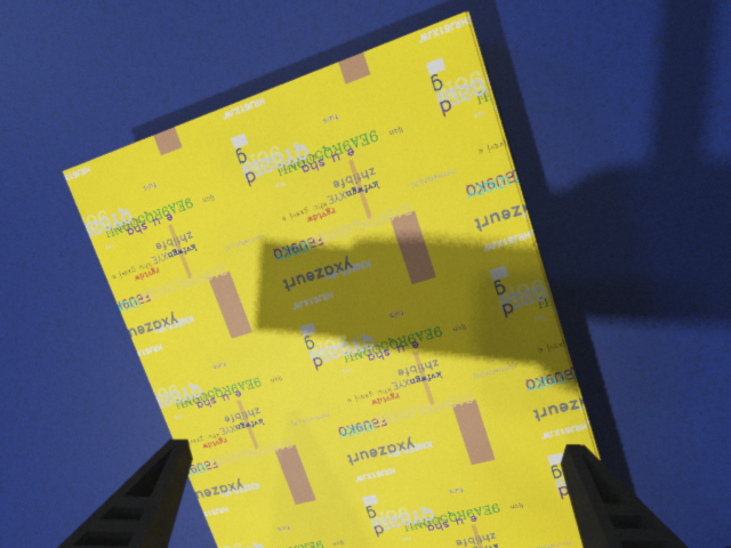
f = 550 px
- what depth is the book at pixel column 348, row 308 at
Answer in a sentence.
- The distance from the camera to the book at pixel column 348, row 308 is 17.7 centimeters.
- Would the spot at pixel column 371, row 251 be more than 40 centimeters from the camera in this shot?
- Nope.
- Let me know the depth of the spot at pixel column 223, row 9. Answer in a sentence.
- Judging by eye, the spot at pixel column 223, row 9 is 19.9 centimeters from the camera.
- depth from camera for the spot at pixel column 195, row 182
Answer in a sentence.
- Looking through the camera, the spot at pixel column 195, row 182 is about 17.7 centimeters away.
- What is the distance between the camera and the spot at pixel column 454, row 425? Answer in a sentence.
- Judging by eye, the spot at pixel column 454, row 425 is 18.0 centimeters from the camera.
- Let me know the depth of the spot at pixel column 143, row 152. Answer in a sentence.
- The camera sees the spot at pixel column 143, row 152 at a depth of 17.7 centimeters.
